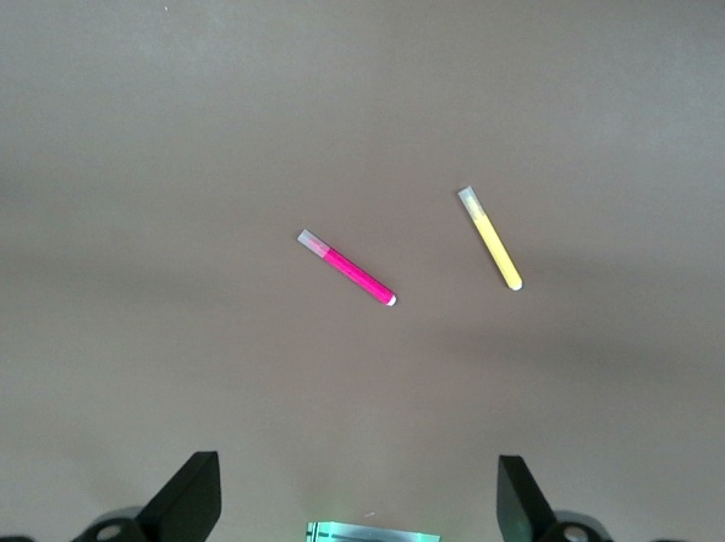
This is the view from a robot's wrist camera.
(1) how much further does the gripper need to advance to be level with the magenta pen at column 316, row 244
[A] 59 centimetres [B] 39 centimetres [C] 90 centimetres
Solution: B
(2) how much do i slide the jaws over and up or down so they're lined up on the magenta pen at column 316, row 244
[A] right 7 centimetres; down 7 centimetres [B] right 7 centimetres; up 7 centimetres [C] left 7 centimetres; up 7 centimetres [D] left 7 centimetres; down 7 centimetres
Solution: C
